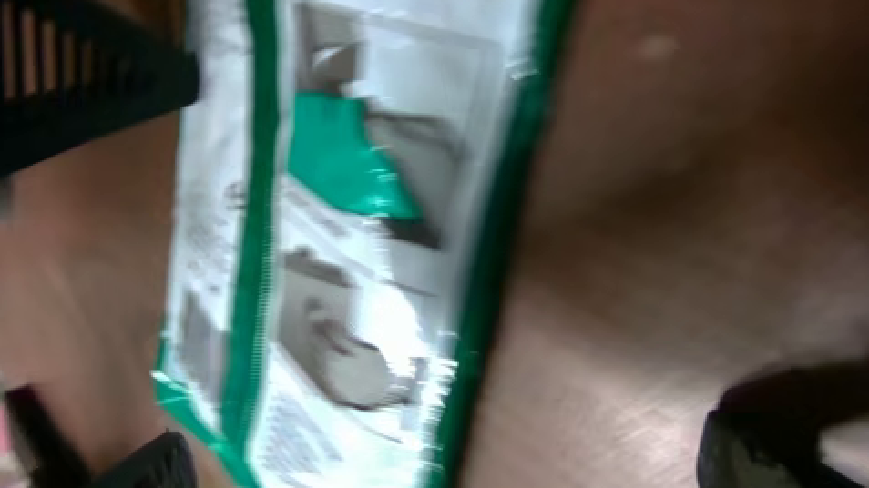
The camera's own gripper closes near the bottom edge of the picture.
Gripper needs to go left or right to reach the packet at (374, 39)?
Confirmed: left.
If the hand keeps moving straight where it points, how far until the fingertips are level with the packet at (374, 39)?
6.0cm forward.
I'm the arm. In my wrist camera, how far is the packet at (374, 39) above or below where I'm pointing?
Jog 6.1cm up.
